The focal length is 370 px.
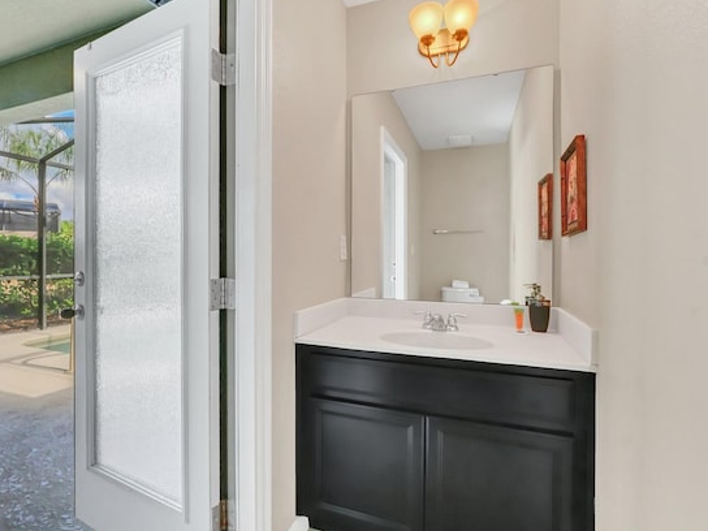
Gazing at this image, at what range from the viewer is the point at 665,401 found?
29.4 inches

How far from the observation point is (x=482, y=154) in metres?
2.02

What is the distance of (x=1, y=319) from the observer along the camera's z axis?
2.07m

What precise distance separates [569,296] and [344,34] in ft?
5.99

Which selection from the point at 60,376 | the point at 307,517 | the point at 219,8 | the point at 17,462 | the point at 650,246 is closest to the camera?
the point at 650,246

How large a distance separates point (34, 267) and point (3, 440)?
3.42 feet

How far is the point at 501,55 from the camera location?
1.92 meters

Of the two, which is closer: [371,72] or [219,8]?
[219,8]

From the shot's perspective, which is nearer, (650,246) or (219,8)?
(650,246)

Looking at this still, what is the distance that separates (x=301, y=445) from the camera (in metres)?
1.59

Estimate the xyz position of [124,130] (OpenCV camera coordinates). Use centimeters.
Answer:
(-97, -57, 150)

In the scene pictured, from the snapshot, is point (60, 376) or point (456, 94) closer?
point (456, 94)

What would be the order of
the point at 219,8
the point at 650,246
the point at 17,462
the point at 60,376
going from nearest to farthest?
the point at 650,246 < the point at 219,8 < the point at 17,462 < the point at 60,376

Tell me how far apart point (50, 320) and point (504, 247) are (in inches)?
116

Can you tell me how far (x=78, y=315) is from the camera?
62.2 inches

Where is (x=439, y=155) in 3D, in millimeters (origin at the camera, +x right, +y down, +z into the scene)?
(470, -615, 2092)

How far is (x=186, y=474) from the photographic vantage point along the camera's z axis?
4.42 ft

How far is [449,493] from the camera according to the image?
141 cm

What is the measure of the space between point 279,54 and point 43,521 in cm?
225

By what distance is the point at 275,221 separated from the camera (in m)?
1.40

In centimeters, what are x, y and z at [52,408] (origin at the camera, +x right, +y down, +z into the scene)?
(-216, 102, 255)

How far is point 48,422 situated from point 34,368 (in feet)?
1.90

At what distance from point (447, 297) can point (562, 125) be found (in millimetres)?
973
